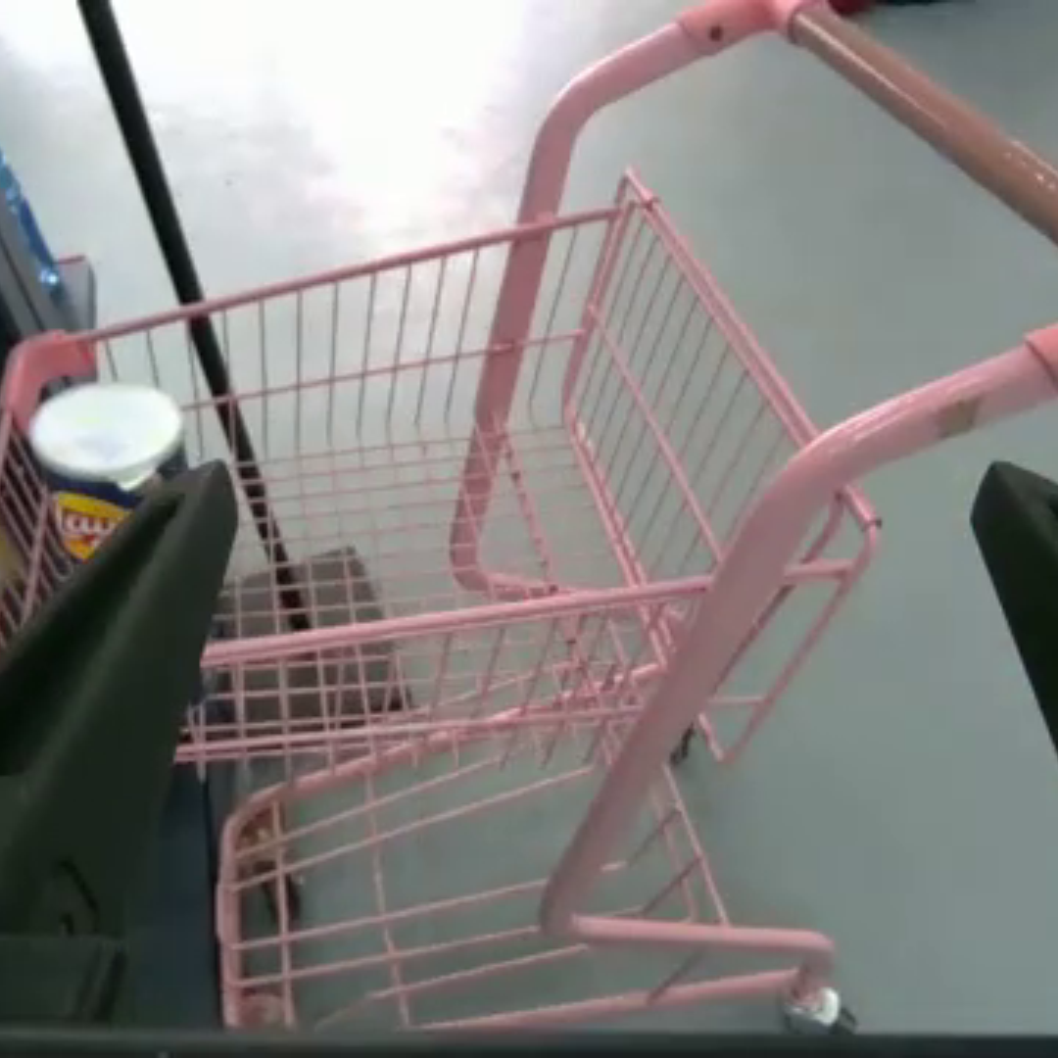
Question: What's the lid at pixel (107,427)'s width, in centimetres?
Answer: 6.8 centimetres

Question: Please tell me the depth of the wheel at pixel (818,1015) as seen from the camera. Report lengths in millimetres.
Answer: 985 millimetres

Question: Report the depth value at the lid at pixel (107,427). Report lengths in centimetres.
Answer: 45.3 centimetres

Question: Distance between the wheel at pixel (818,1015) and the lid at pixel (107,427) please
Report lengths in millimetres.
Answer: 913 millimetres

